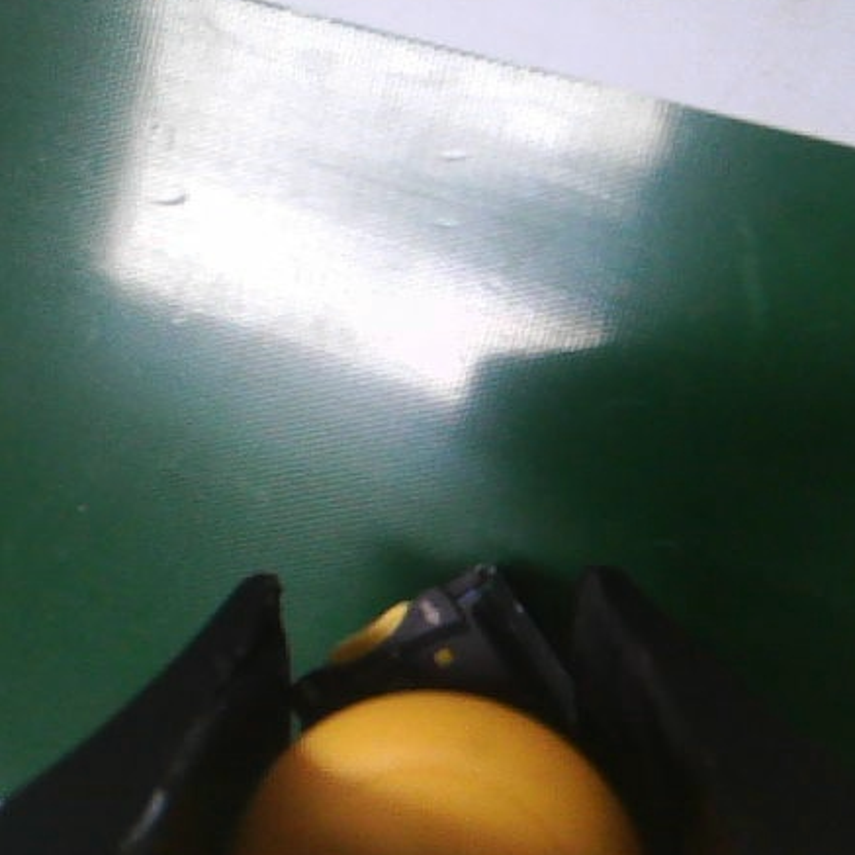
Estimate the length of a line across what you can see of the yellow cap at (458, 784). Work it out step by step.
Real size ≈ 3.1 cm
Endpoints: (263, 784), (605, 784)
Size in the image = 605 - 263 = 342 px
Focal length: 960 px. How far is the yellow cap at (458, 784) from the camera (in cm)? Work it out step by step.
Distance from the camera = focal length × real size / size in the image = 960 × 3.1 / 342 = 8.7 cm
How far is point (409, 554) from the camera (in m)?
0.163
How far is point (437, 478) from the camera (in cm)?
16.2
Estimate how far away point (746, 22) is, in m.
0.222
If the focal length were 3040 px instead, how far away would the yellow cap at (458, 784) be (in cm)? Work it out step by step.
Distance from the camera = focal length × real size / size in the image = 3040 × 3.1 / 342 = 27.6 cm
